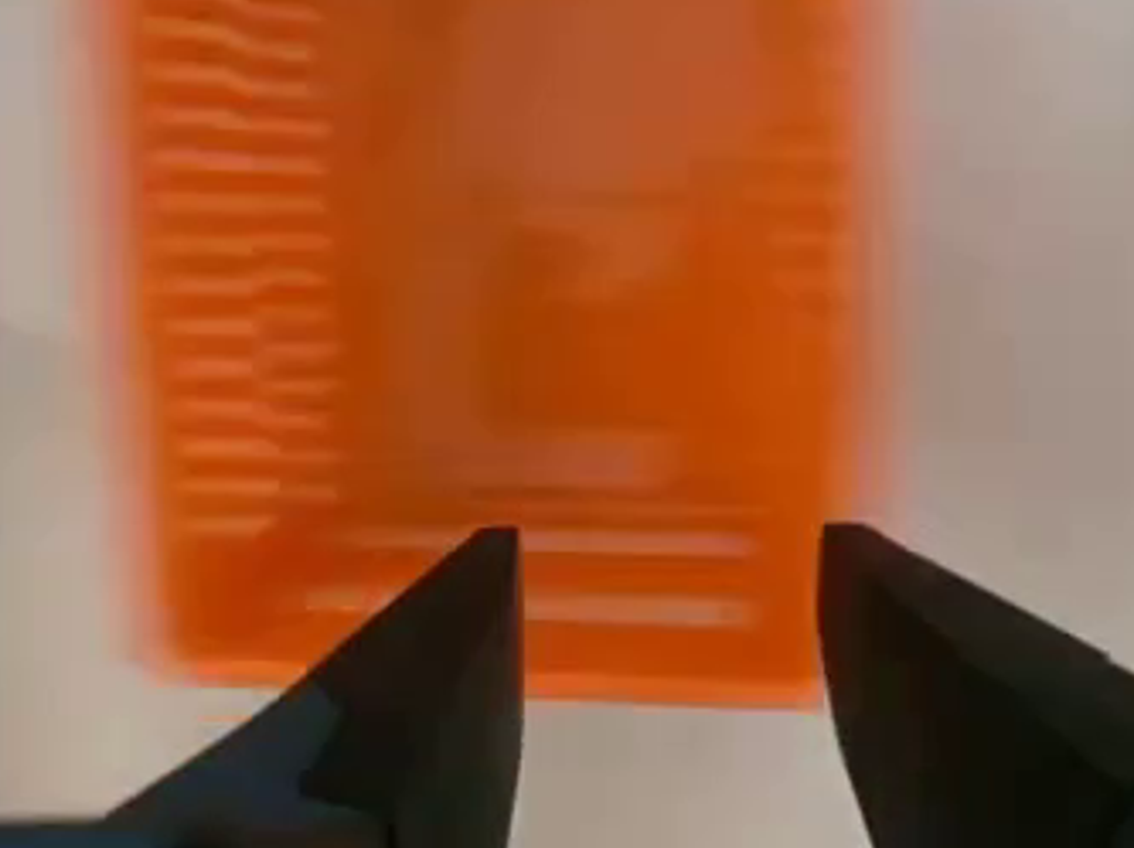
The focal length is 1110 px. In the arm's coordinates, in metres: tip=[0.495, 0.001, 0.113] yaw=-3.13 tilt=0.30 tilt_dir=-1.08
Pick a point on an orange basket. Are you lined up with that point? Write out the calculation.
Orange basket: at (495, 270)
Where the gripper would land: (710, 449)
Offset right in the picture ≈ -0.043 m
Offset up in the picture ≈ 0.034 m
Picture right, in the arm's axes = (cos(yaw), sin(yaw)) = (cos(-3.13), sin(-3.13)) = (-1.000, -0.012)
Picture up, in the arm's axes = (-sin(yaw), cos(yaw)) = (0.012, -1.000)
Move = offset right * picture right + offset up * picture up = -0.043 * (-1.000, -0.012) + 0.034 * (0.012, -1.000) = (0.043, -0.033) m
Goal = tip + move = (0.495, 0.001) + (0.043, -0.033) = (0.538, -0.032) m
Length of the move = sqrt(0.043^2 + (-0.033)^2) = 0.054 m
Lined up (within 0.02 m)? 0.054 >= 0.02, so no
